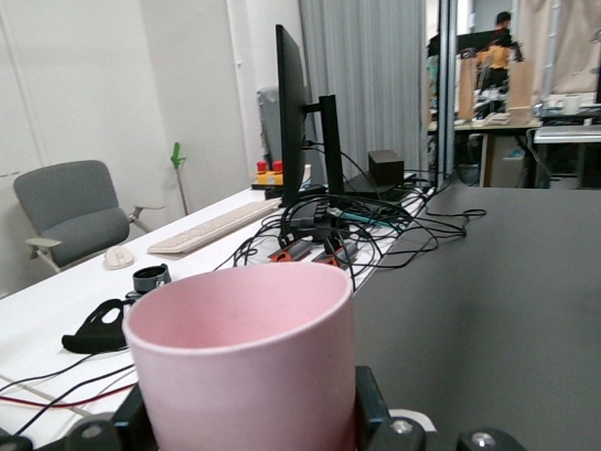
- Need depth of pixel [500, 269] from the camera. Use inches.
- 31.3 in
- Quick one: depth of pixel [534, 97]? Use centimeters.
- 259.0 cm
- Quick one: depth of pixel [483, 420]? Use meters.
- 0.456 m
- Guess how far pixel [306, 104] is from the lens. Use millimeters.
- 1053 mm
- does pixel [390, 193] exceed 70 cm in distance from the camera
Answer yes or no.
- Yes
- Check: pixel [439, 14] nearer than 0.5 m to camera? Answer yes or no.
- No
